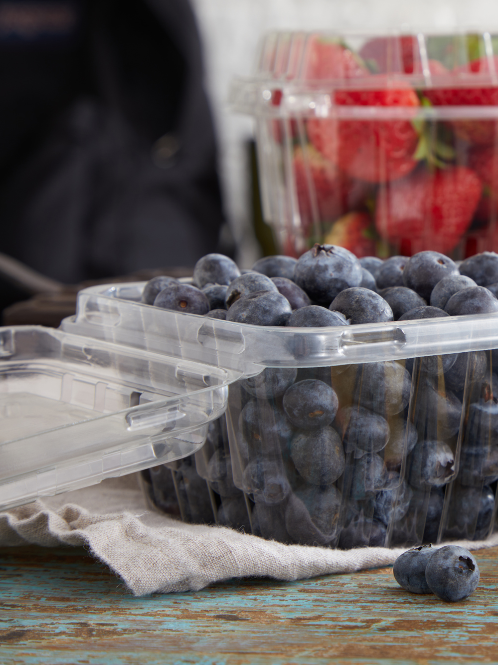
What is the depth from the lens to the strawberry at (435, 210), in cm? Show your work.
Edge pixels: (376, 201), (479, 200)
Actual span parallel to the image plane ≈ 3.8 cm
Span in the image = √((479 − 376)² + (201 − 200)²) = 103 px
Focal length ≈ 2370 px
Distance = focal length × actual span / span in the image = 2370 × 3.8 / 103 = 87.4 cm
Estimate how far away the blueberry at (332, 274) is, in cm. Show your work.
Edge pixels: (303, 289), (353, 253)
Actual span parallel to the image plane ≈ 1.8 cm
Span in the image = √((353 − 303)² + (289 − 253)²) = 62 px
Distance = focal length × actual span / span in the image = 2370 × 1.8 / 62 = 68.8 cm
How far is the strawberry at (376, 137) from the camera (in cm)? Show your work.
Edge pixels: (390, 82), (390, 181)
Actual span parallel to the image plane ≈ 3.6 cm
Span in the image = 181 − 82 = 99 px
Distance = focal length × actual span / span in the image = 2370 × 3.6 / 99 = 86.2 cm
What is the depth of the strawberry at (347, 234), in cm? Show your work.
Edge pixels: (324, 237), (374, 237)
Actual span parallel to the image plane ≈ 1.9 cm
Span in the image = 374 − 324 = 50 px
Distance = focal length × actual span / span in the image = 2370 × 1.9 / 50 = 90.1 cm
